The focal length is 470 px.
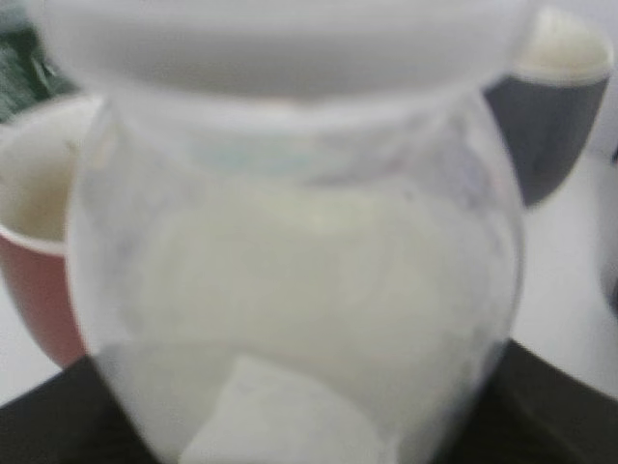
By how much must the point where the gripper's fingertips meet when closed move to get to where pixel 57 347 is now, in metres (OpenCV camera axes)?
(-0.086, 0.020, 0.043)

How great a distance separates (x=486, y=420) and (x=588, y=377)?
173 millimetres

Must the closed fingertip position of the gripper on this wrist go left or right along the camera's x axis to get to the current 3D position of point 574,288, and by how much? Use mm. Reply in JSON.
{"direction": "right", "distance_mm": 133}

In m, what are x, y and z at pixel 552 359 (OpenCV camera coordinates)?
(0.108, 0.065, 0.214)

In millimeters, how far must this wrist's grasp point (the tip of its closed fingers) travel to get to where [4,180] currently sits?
112

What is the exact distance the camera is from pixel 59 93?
253 mm

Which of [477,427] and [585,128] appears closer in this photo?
[477,427]

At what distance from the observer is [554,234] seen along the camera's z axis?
0.866 ft

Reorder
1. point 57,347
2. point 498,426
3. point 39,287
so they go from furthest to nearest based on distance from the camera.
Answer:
point 57,347
point 39,287
point 498,426

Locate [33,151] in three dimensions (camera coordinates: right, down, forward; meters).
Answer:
(-0.098, -0.022, 0.169)

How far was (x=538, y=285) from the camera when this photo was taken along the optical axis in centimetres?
24.0

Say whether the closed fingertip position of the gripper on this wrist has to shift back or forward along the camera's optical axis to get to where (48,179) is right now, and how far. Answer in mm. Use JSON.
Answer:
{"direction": "forward", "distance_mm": 55}

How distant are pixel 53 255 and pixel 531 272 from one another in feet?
0.71

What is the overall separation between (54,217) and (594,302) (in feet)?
0.81

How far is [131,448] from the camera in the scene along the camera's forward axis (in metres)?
0.07

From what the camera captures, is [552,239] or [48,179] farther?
[552,239]

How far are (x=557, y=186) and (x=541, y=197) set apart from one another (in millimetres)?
11

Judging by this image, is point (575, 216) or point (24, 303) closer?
point (24, 303)

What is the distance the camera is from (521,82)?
216mm

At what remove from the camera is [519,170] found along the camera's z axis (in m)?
0.24

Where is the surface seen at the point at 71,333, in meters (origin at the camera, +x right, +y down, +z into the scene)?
(-0.077, 0.038, 0.154)

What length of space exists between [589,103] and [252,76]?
0.18m

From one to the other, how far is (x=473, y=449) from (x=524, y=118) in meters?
0.19

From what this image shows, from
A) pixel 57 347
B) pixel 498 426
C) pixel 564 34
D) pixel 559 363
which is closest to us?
pixel 498 426

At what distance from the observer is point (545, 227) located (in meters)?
0.27

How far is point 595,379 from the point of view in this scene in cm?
20.9

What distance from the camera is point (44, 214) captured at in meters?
0.17
